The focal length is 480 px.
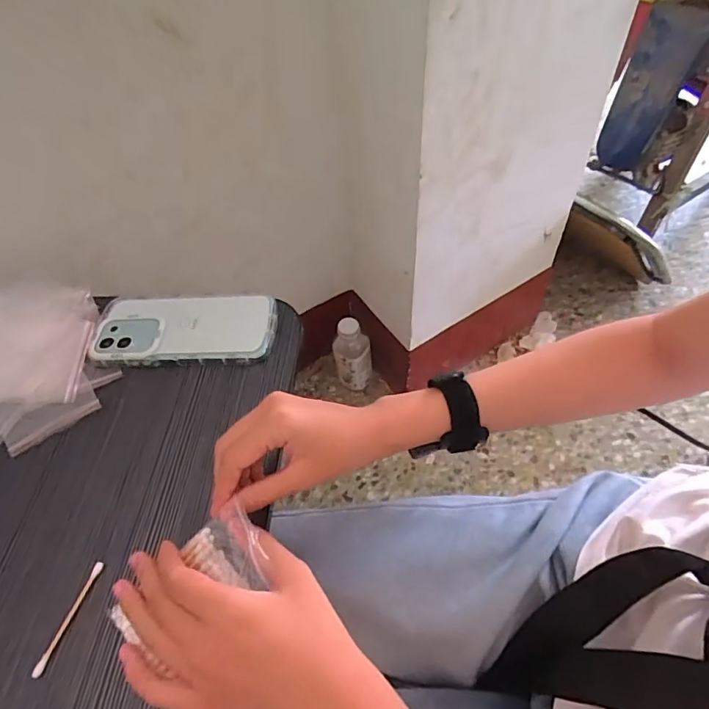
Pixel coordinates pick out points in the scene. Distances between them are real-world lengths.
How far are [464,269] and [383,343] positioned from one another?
10.00 inches

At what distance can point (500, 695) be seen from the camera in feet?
1.23

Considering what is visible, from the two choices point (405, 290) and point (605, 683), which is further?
point (405, 290)

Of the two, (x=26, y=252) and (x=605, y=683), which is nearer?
(x=605, y=683)

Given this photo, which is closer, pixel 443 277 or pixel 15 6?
pixel 15 6

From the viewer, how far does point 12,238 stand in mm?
556

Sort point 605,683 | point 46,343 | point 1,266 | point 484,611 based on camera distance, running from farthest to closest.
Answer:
point 1,266 → point 46,343 → point 484,611 → point 605,683

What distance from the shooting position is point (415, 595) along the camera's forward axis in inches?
13.99

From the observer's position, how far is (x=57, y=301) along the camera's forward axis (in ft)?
1.50

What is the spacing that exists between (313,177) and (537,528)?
0.53 m

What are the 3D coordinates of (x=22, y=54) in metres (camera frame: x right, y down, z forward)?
(-0.312, -0.282, 0.452)

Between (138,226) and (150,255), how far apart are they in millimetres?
45

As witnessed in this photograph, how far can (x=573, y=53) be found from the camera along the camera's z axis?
0.59 meters

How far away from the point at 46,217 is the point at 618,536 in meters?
0.67

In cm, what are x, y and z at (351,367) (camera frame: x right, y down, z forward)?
(-0.6, 2.4, 89.5)

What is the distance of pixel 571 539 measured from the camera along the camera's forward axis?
0.37m

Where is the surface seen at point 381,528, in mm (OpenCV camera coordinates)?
(22, 140, 388)

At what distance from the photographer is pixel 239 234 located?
71.6 cm

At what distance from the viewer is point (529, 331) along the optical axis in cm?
103.1

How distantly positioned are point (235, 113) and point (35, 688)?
0.59 m

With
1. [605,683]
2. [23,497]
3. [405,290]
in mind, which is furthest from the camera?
[405,290]

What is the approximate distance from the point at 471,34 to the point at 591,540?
484mm

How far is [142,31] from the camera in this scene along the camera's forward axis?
47.1 cm
